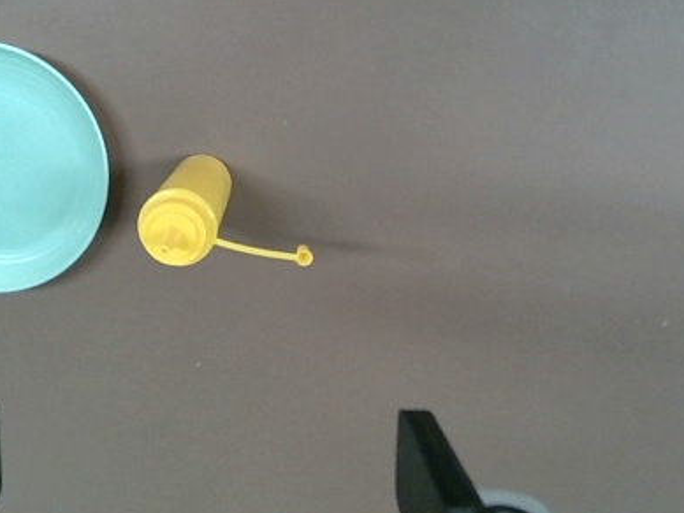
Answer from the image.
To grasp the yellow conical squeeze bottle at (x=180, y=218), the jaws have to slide left.
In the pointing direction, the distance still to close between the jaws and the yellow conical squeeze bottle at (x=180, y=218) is 23.3 centimetres.
